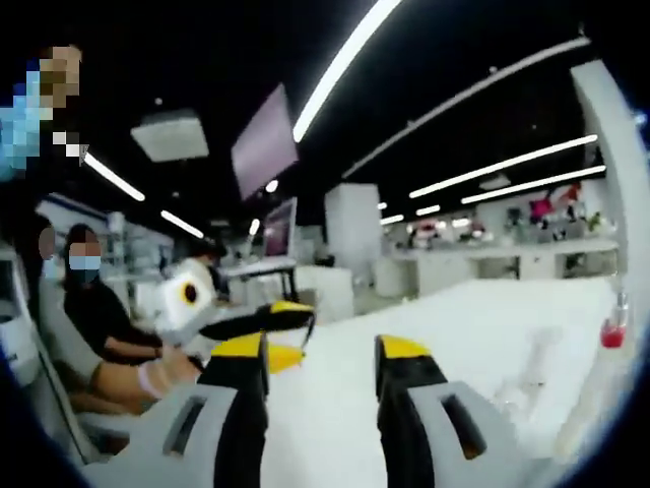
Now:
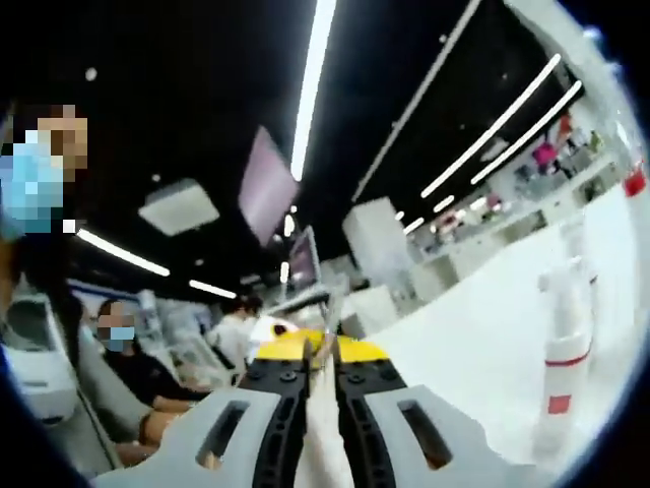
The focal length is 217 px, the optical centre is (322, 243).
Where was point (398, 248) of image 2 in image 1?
[371, 237]
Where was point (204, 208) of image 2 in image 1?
[196, 144]
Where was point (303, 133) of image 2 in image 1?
[317, 100]
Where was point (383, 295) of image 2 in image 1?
[344, 278]
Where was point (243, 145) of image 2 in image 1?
[254, 93]
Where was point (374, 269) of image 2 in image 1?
[342, 250]
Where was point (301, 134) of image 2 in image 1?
[315, 100]
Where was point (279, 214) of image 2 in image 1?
[269, 174]
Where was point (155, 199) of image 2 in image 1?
[151, 123]
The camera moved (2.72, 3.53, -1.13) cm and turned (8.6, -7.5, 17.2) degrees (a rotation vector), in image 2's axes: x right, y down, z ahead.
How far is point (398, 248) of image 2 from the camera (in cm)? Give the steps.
Match in image 1: (371, 237)
Lens distortion: small
With the camera's turn undone = (371, 237) rotated by (-8.6, 7.5, -17.2) degrees = (402, 250)
Disparity in x = 402 - 398 = 4 px, too small to triangulate
Depth by eye: about 411.9 cm
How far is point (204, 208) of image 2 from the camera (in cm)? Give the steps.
Match in image 1: (196, 144)
Lens distortion: too large to triangulate
Depth by eye: about 268.3 cm
